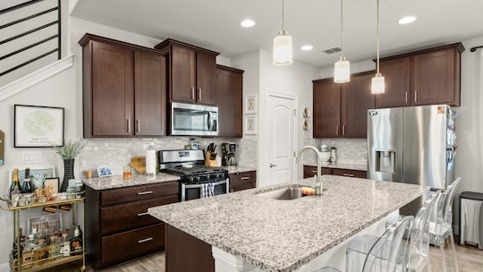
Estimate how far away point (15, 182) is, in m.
2.604
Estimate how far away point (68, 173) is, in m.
2.908
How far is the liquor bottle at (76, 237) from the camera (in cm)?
279.9
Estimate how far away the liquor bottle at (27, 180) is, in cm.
268.8
